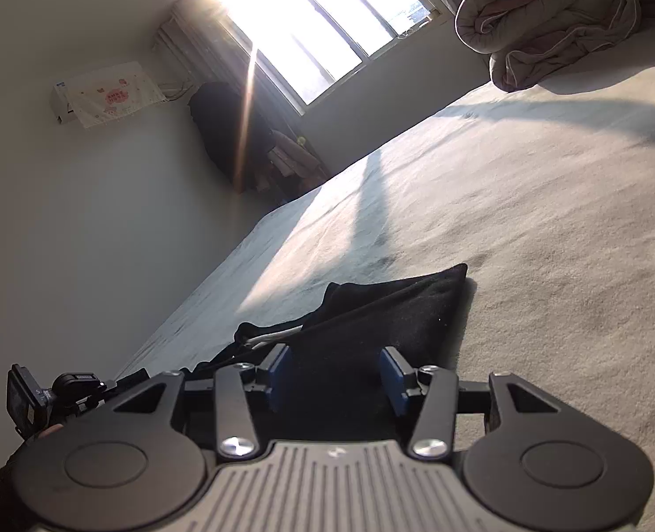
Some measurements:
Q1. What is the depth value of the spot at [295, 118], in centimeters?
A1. 247.4

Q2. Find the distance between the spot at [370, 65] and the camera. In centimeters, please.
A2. 206.1

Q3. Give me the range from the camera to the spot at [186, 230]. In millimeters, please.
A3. 2160

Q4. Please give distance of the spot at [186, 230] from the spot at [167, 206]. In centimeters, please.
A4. 23.0

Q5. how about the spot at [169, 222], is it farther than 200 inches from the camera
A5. No

